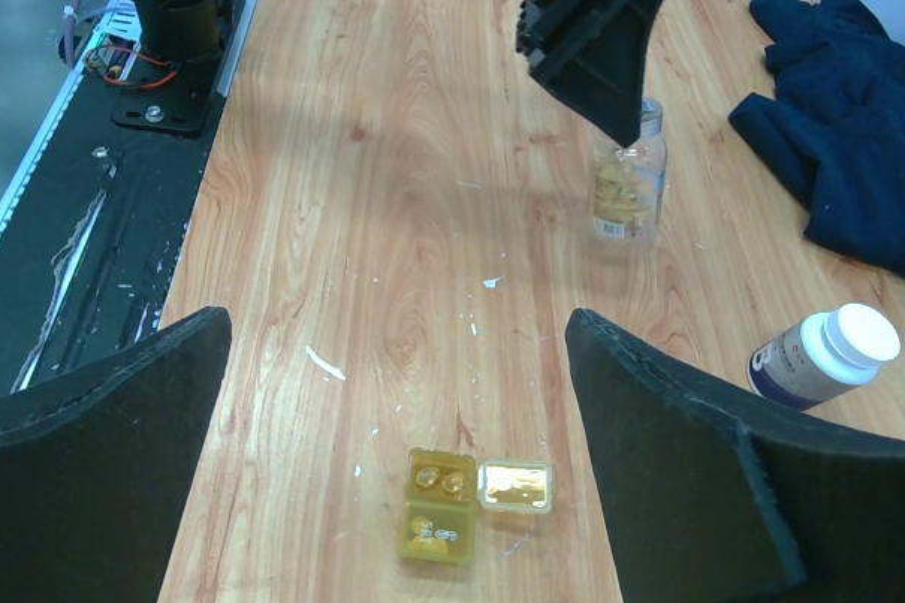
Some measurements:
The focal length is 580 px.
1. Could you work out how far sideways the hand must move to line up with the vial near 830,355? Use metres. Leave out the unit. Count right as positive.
+0.263
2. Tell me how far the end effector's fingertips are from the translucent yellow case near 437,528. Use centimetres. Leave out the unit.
21.1
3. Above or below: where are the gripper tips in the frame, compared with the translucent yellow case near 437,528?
above
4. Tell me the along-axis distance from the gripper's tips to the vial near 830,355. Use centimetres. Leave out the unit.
10.1
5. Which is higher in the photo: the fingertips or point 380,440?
the fingertips
